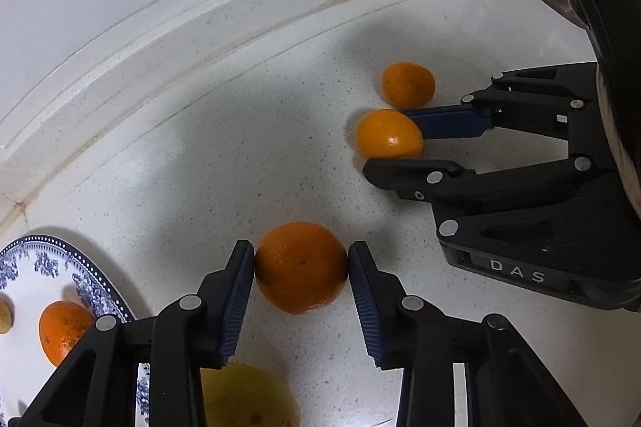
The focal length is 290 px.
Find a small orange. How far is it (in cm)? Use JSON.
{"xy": [302, 266], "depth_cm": 10.8}
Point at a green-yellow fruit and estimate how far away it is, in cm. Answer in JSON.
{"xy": [252, 412], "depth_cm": 7.6}
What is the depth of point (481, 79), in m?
0.20
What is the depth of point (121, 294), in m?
0.13
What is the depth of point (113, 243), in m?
0.14
